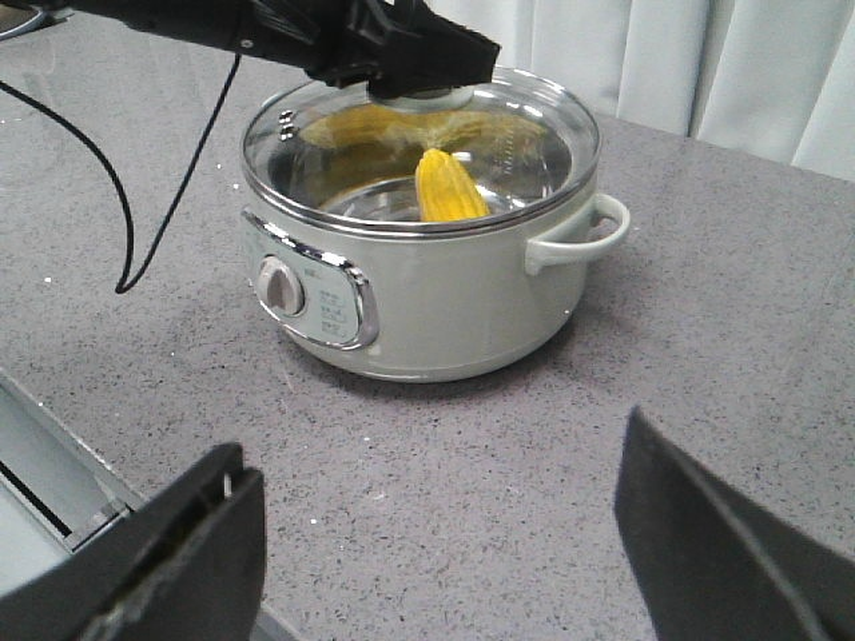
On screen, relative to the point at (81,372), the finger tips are lower.
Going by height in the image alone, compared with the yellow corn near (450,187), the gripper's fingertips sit lower.
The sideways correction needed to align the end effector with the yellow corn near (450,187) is 14 millimeters to the right.
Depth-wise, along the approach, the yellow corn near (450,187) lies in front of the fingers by 372 millimeters.
